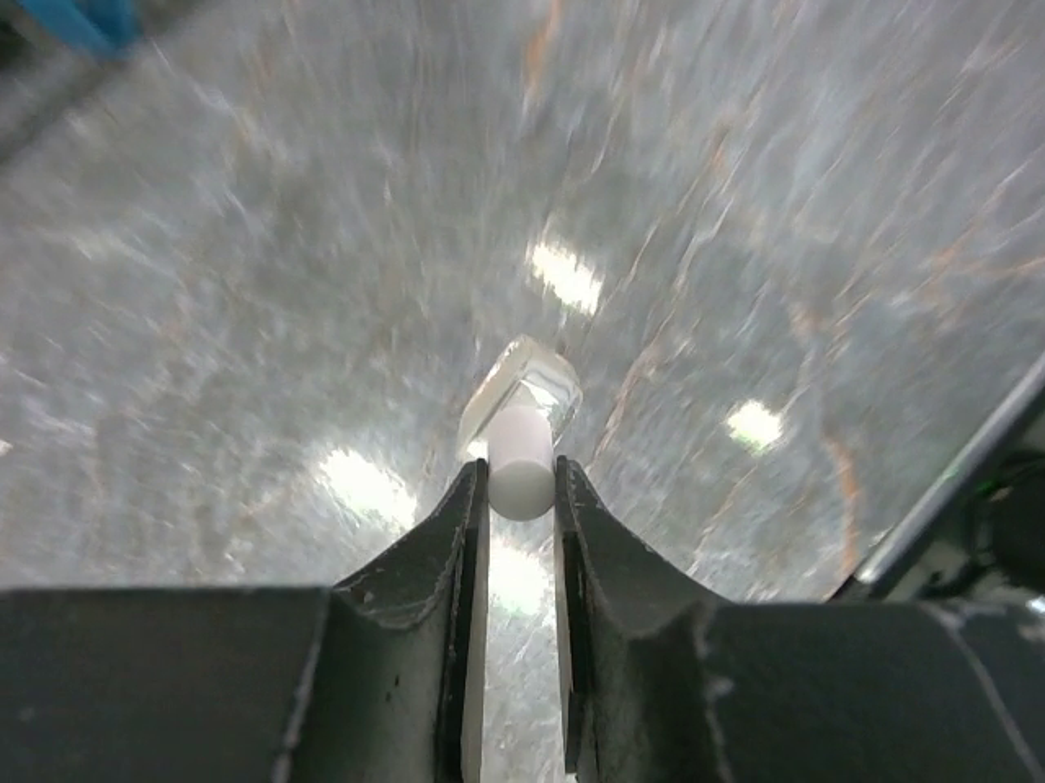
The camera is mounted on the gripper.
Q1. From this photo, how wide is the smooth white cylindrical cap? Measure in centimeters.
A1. 1.4 centimetres

